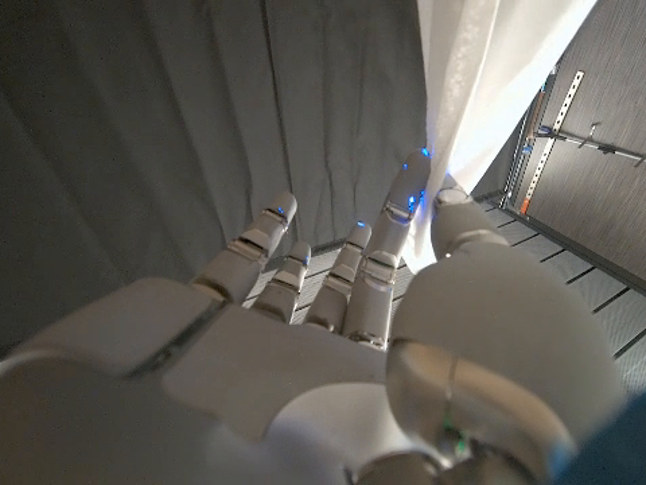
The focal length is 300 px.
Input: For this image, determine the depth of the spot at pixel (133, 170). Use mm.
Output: 579 mm
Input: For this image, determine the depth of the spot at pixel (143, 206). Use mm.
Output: 612 mm
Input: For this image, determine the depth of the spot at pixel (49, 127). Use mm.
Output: 513 mm
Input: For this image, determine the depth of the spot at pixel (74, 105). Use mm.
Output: 510 mm
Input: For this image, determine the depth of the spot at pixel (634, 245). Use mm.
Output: 1544 mm
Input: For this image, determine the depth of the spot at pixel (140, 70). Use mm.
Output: 517 mm
